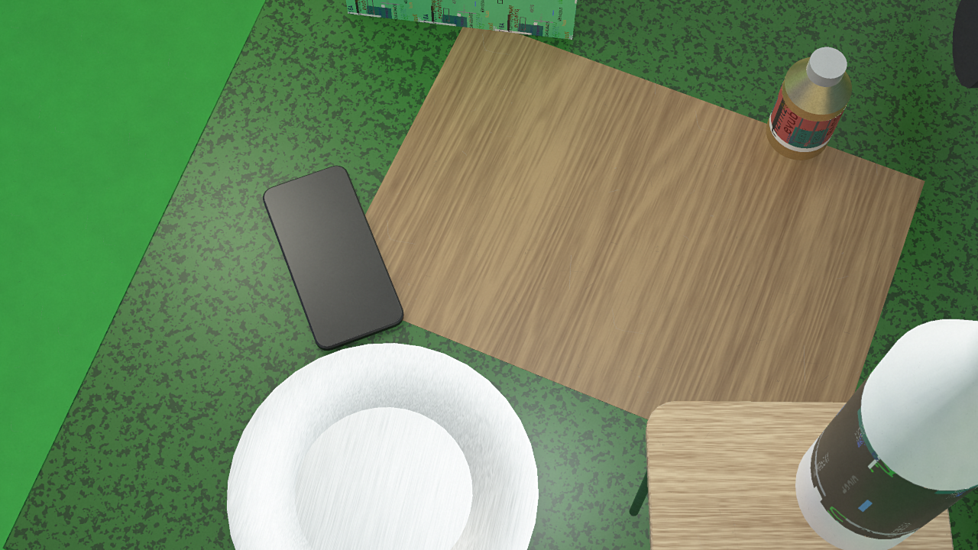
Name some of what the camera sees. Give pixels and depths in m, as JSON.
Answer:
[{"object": "bottle", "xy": [809, 105], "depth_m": 1.084}]

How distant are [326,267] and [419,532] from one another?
0.781 ft

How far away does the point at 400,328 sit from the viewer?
109.4 centimetres

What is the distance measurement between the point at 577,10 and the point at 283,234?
34.8 centimetres

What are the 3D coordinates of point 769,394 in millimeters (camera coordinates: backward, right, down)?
(-1072, 228, 97)

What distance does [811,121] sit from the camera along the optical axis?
1.099 m

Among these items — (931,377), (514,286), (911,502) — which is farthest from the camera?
(514,286)

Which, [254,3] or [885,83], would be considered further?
[254,3]

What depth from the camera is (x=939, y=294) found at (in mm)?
1109

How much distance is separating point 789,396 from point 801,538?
0.300 meters

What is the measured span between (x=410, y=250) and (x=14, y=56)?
137.8 cm

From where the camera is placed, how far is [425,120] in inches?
46.19

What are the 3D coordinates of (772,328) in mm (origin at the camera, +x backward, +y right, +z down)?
(-1095, 236, 45)

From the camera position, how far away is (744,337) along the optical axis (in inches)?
43.00

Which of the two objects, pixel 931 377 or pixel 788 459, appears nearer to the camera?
pixel 931 377

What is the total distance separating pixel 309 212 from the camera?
112.7 cm

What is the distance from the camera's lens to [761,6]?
122.4 centimetres

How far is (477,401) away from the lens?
1057 mm
